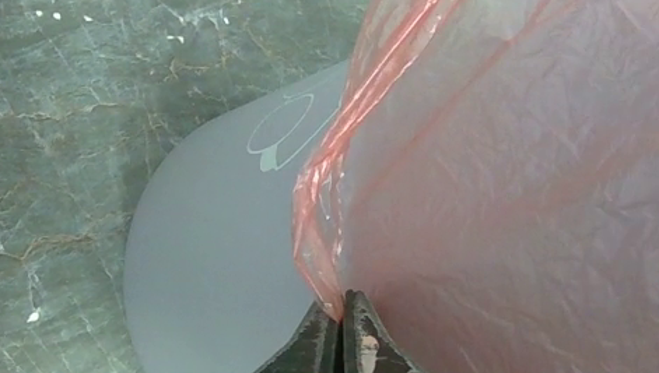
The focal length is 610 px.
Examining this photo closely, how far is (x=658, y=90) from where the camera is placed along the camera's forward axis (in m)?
0.102

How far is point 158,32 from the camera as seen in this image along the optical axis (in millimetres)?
307

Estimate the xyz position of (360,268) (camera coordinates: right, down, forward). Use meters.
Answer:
(0.007, 0.019, 0.141)

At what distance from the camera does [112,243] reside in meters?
0.283

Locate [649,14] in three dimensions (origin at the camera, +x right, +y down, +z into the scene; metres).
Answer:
(0.056, -0.030, 0.106)

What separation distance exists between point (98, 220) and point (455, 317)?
0.676 feet

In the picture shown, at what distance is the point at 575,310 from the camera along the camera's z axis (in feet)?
0.341

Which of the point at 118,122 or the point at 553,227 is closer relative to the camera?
the point at 553,227

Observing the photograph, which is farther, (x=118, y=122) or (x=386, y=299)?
(x=118, y=122)

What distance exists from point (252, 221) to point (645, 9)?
0.152 meters

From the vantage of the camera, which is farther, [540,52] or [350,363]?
[540,52]

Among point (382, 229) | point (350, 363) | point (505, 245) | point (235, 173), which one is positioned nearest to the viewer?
point (350, 363)

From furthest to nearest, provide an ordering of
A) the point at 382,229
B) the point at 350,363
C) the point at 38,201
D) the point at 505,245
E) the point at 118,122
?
the point at 118,122 > the point at 38,201 > the point at 382,229 > the point at 505,245 > the point at 350,363

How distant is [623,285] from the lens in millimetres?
99

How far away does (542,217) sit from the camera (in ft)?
0.368

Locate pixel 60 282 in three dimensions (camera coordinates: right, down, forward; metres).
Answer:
(-0.117, 0.043, 0.265)

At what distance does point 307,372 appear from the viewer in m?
0.090

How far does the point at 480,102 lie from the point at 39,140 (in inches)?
8.19

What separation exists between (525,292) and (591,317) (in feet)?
0.043

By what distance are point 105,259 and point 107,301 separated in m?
0.019

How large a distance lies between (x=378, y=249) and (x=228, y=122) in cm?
16.4

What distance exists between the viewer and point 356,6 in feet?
1.328

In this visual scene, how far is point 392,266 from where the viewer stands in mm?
134
